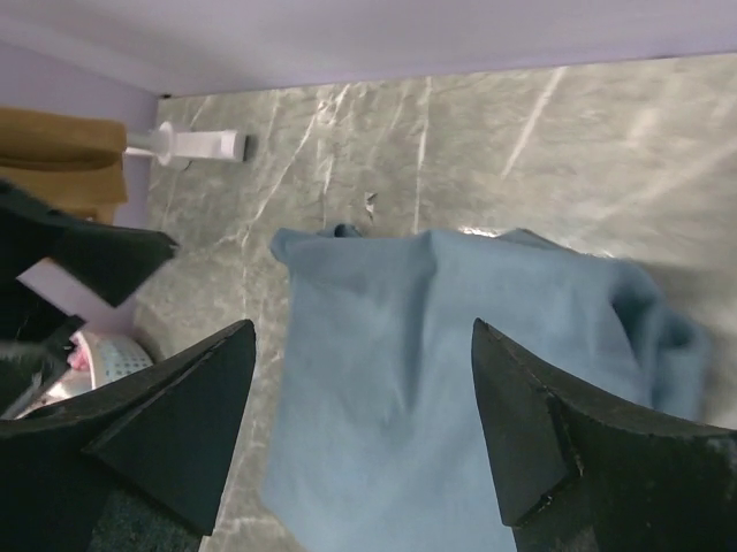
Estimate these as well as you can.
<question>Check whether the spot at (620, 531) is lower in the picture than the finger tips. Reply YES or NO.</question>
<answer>YES</answer>
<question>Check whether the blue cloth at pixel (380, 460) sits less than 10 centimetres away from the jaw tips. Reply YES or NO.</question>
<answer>NO</answer>
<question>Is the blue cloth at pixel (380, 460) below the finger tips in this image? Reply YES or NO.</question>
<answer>YES</answer>
